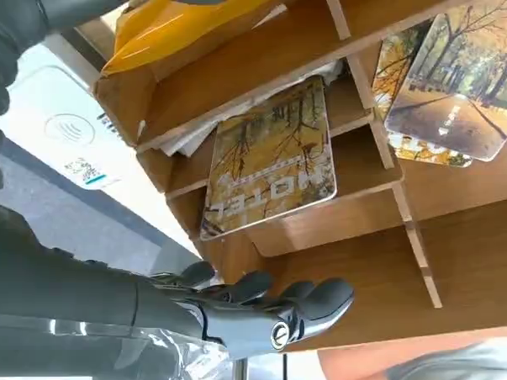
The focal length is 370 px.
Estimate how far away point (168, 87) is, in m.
0.180
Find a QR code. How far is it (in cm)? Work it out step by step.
Location: (79, 167)
Endpoints: (72, 162), (96, 180)
Apparent size = √((96 − 72)² + (180 − 162)²) = 30 px
True size ≈ 2.0 cm
Distance from the camera = focal length × true size / apparent size = 370 × 2.0 / 30 = 24.7 cm
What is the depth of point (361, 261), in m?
0.207
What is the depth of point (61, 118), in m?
0.219
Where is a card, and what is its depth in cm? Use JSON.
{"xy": [499, 42], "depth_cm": 14.6}
